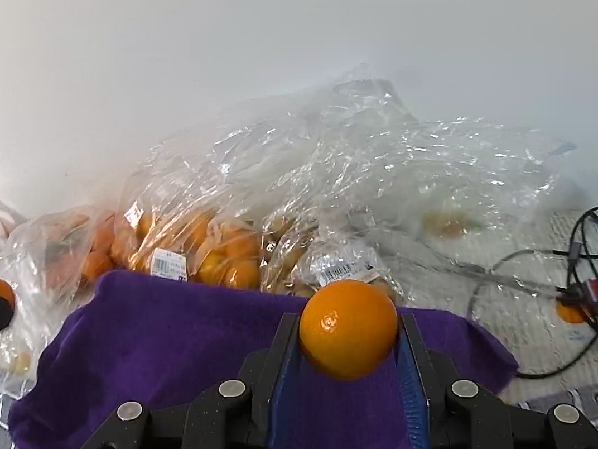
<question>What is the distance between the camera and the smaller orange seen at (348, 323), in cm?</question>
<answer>10.1</answer>
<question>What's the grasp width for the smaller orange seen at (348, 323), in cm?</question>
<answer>3.0</answer>
